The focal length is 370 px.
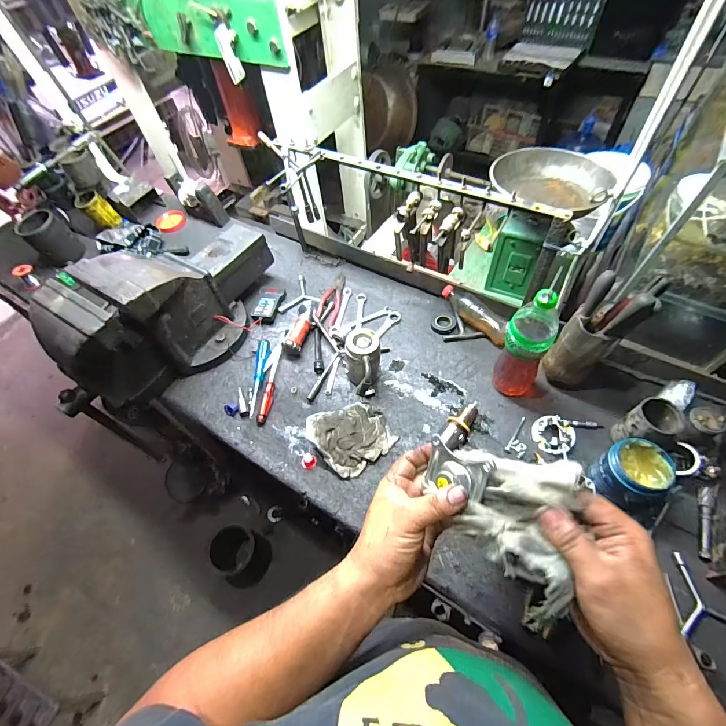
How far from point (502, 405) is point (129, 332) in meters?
0.775

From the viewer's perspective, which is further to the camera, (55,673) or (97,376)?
(55,673)

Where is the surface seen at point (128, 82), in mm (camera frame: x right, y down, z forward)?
(-742, -889, 1159)

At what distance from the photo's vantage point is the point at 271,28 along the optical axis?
806mm

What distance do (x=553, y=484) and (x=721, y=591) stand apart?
19.98 inches

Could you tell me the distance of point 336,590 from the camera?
1.123ft

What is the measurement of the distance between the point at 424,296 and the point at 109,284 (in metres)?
0.692

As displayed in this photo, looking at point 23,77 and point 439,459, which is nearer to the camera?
point 439,459

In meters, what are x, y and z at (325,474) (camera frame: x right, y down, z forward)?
(-0.075, 0.224, 0.733)

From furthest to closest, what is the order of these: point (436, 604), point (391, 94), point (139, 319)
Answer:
point (391, 94) → point (139, 319) → point (436, 604)

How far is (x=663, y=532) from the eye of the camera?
2.009 feet

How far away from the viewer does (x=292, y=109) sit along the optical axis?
0.956 meters

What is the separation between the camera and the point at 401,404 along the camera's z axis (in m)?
0.793

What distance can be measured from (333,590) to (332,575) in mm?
13

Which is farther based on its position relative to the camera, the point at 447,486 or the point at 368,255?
the point at 368,255

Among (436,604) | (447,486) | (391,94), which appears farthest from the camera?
(391,94)

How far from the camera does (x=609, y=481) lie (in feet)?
2.010

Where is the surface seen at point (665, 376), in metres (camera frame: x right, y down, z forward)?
(0.626, 0.027, 0.757)

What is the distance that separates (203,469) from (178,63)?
5.186ft

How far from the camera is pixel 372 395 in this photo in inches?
31.77

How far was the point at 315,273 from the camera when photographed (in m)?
1.051

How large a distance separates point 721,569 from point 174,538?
1662mm

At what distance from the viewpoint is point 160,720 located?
0.271 m
